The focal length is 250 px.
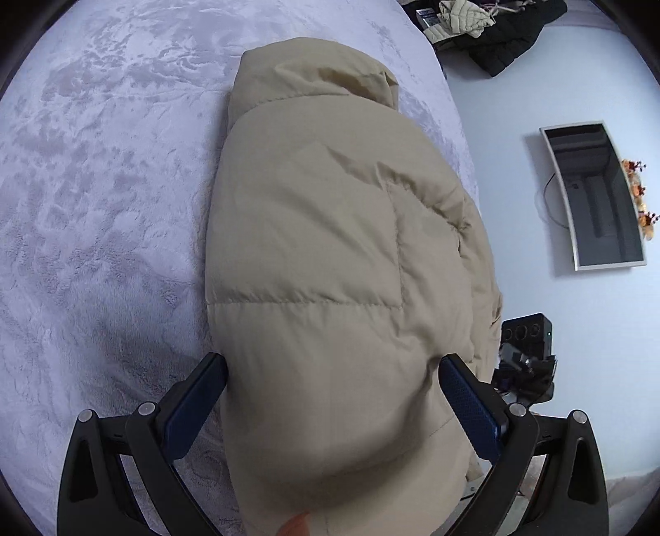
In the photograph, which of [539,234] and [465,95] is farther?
[465,95]

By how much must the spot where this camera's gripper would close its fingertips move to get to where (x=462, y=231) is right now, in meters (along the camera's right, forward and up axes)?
(0.083, 0.014, 0.066)

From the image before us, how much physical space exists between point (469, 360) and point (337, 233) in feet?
0.358

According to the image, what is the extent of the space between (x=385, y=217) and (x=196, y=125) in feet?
0.512

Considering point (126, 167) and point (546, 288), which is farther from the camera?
point (546, 288)

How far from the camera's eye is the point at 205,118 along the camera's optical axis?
149mm

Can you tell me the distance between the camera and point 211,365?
96mm

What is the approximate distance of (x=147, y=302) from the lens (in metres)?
0.118

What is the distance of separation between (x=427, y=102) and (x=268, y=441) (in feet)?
2.098

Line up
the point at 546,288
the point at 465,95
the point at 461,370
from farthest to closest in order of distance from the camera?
the point at 465,95 → the point at 546,288 → the point at 461,370

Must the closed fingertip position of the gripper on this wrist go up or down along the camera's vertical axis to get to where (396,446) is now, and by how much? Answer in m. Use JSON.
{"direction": "down", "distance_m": 0.045}

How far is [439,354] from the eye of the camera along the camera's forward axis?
0.385 ft

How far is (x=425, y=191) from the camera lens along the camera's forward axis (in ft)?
0.408

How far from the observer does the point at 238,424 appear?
0.104 meters

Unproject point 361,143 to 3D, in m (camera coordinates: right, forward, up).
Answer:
(0.015, 0.113, 0.068)

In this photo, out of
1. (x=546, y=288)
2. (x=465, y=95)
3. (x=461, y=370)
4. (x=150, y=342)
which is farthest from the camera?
(x=465, y=95)

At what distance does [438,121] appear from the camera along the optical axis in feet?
1.513

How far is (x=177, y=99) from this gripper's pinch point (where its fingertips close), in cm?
20.9

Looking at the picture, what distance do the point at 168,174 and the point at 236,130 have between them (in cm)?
5.4

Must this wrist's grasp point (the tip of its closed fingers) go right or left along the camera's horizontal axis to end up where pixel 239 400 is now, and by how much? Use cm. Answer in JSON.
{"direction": "left", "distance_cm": 4.2}

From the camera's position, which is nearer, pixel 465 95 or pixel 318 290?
pixel 318 290

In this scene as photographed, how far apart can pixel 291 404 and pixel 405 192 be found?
0.111m

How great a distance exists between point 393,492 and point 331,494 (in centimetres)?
3.1

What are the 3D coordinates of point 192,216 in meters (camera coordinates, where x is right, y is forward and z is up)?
(-0.089, 0.142, 0.041)

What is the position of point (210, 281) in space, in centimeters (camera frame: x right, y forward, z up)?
(-5.8, 11.3, 0.0)

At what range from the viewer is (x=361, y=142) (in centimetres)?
11.3

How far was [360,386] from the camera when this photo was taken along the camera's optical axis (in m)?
0.099
